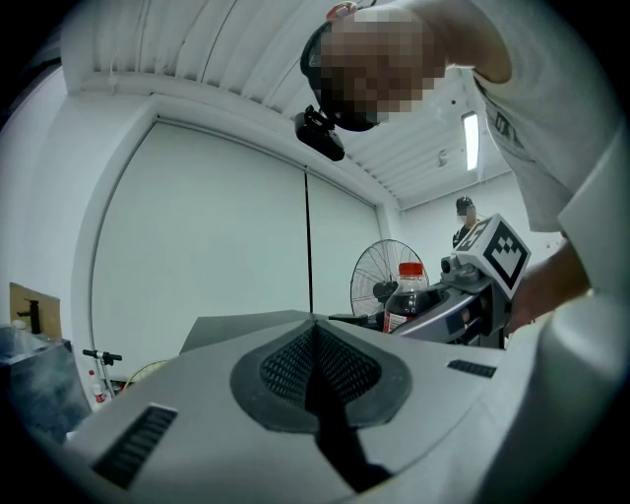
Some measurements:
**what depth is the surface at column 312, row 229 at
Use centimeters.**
159.5 centimeters

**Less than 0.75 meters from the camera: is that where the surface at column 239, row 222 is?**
No

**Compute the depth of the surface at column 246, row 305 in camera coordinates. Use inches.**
40.4 inches

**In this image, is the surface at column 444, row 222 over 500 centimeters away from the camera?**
No

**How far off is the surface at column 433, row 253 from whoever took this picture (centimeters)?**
259.9 centimeters

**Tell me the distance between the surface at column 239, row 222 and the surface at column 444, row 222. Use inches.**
140.1 inches

